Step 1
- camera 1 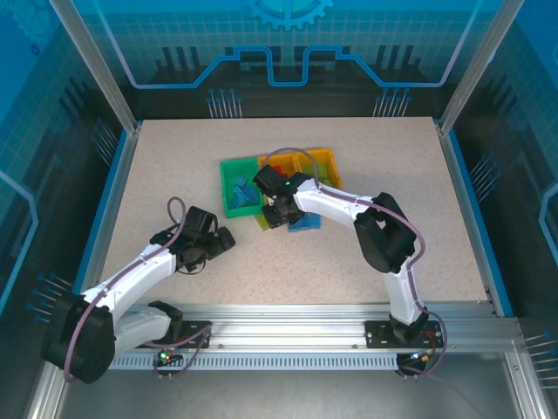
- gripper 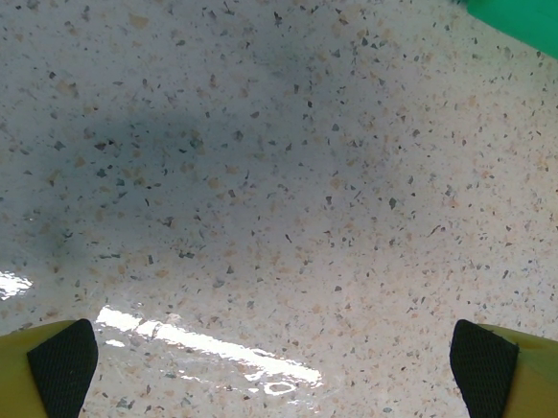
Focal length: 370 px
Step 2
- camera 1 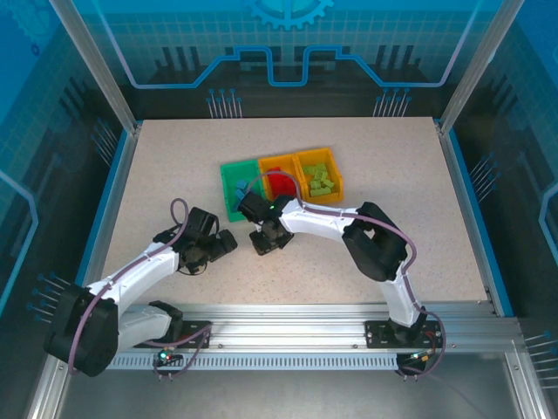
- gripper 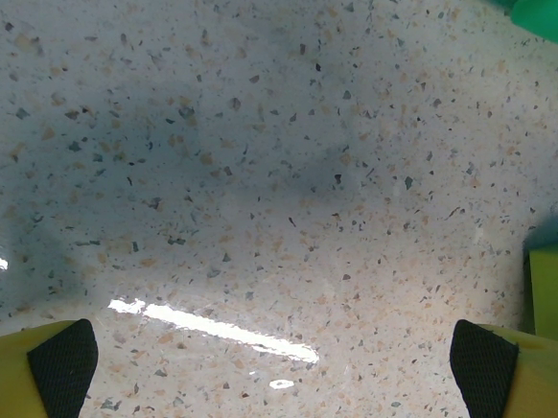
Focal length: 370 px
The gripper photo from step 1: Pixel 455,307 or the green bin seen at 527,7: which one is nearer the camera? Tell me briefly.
The green bin seen at 527,7.
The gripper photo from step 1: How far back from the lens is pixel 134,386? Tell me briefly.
About 12.8cm.
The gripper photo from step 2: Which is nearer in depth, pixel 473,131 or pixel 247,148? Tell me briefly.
Closer: pixel 247,148
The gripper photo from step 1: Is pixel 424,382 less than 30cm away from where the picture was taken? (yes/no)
yes
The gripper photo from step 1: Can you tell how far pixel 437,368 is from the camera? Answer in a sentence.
That's 17.1cm.
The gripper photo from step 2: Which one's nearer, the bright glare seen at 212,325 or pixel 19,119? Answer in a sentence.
Pixel 19,119 is closest.
